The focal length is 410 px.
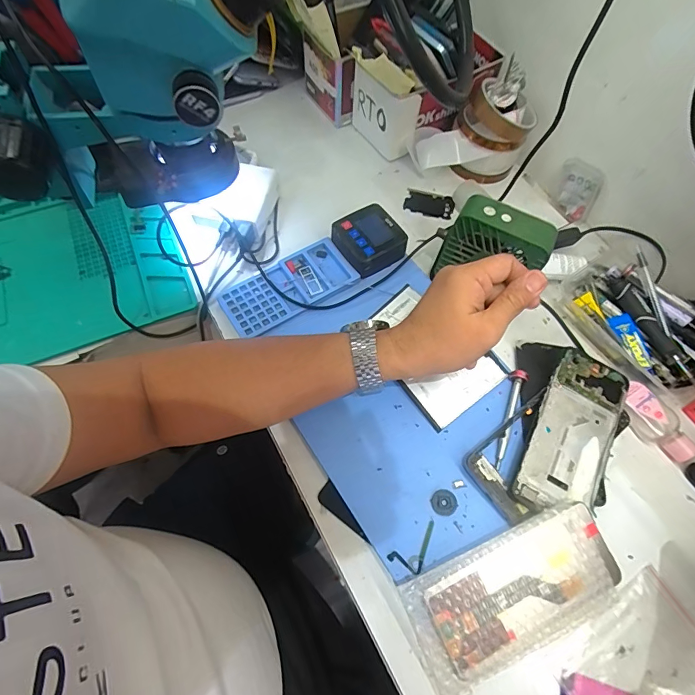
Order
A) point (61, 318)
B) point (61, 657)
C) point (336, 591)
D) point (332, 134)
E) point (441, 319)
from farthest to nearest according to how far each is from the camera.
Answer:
point (336, 591) > point (332, 134) > point (61, 318) > point (441, 319) > point (61, 657)

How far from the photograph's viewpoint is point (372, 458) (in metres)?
0.387

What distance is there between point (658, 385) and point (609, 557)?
0.189m

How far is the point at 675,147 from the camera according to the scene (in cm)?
43.4

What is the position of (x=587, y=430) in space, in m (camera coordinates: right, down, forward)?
(0.231, 0.080, 0.394)

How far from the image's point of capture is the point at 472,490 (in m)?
0.374

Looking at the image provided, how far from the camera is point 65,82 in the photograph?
0.344 m

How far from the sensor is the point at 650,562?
1.198 feet

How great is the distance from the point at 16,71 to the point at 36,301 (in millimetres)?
229

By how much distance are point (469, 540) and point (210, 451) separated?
373 millimetres

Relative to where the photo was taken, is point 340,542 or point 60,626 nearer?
point 60,626

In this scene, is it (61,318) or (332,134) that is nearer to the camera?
(61,318)

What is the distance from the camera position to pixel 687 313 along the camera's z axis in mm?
441

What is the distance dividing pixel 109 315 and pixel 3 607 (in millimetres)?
308

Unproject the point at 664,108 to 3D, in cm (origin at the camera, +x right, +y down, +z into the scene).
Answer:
(32.6, -24.6, 42.1)

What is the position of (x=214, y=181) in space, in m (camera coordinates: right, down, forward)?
(-0.133, -0.165, 0.408)

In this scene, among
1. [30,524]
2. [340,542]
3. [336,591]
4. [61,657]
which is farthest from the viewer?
[336,591]

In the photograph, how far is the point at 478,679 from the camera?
0.319m

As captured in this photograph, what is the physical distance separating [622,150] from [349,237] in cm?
32.9

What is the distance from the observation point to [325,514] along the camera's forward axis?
1.218 feet

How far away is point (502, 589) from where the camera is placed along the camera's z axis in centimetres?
33.4

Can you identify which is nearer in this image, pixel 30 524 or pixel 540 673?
pixel 30 524

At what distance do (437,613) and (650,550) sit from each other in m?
0.210
